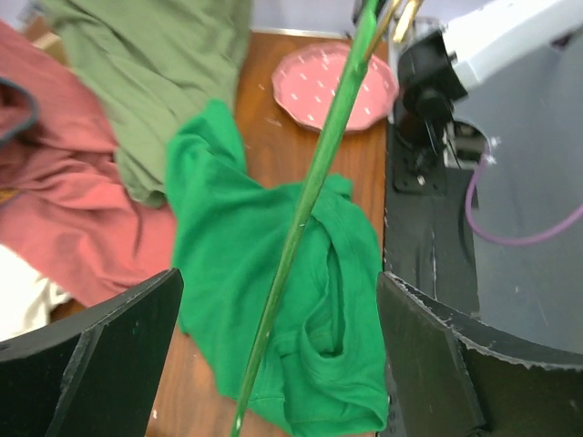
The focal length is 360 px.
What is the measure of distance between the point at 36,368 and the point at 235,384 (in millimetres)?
300

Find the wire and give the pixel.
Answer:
[310,196]

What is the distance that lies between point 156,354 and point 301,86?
0.54 metres

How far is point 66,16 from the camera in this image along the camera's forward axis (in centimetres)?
45.4

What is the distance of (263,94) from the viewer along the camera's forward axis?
1.926ft

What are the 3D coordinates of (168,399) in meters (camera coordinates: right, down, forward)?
(-0.136, 0.188, 0.372)

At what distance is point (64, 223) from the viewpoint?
15.61 inches

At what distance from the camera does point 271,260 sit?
413 mm

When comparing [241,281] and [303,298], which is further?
[303,298]

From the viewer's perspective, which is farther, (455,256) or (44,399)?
(455,256)

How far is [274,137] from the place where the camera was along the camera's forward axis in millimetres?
542

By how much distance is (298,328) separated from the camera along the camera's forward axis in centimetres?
39.3

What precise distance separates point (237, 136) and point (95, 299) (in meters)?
0.26

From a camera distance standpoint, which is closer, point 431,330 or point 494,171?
point 431,330

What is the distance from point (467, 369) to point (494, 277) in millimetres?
408

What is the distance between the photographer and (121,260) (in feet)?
1.34

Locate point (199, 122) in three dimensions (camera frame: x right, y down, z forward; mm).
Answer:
(-127, -128, 458)

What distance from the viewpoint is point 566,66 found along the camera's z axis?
0.60m
